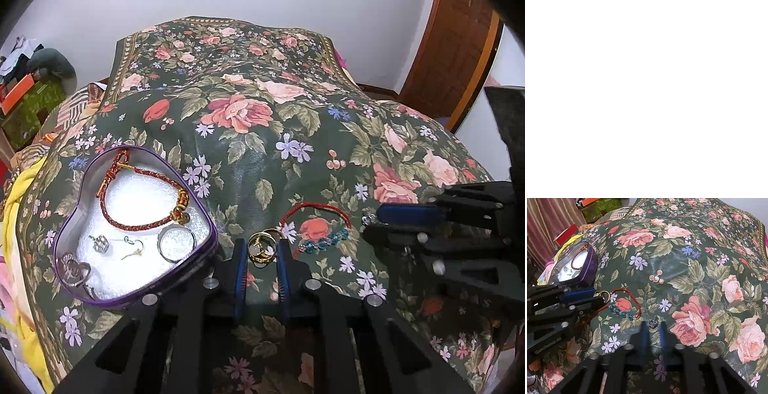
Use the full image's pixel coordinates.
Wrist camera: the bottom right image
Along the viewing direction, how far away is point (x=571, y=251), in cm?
18.1 cm
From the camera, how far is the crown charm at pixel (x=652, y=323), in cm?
12.9 cm
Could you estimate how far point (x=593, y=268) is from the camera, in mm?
170 mm
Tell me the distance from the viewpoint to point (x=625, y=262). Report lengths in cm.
15.5 cm
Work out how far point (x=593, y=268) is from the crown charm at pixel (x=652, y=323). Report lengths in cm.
13.3 cm
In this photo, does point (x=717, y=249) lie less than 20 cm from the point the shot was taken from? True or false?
true
